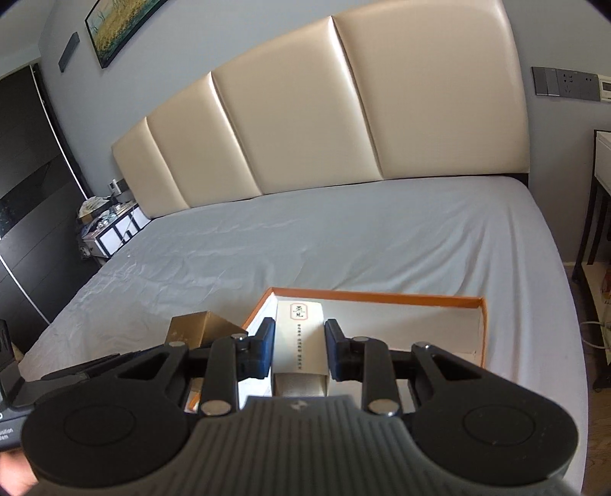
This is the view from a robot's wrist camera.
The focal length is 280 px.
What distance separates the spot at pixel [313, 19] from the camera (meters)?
0.634
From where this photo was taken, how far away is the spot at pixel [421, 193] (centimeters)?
70.7
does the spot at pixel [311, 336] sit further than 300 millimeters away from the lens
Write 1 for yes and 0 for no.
0
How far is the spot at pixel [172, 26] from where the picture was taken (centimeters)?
76.3
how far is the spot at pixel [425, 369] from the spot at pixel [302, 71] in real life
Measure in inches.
33.7
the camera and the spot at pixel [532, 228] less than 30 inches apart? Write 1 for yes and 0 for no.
1
